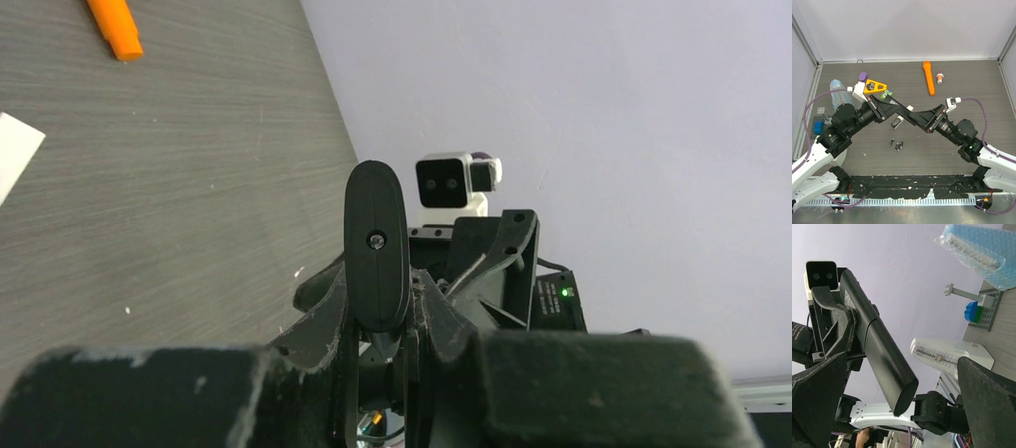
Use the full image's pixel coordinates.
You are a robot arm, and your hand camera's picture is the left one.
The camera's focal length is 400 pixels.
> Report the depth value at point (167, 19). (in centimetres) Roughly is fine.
49 centimetres.
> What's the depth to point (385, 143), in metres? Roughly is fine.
0.82 metres.
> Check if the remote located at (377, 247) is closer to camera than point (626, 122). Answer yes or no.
Yes.
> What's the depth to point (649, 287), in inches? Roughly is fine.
28 inches.
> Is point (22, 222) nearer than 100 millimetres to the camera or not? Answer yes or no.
No.
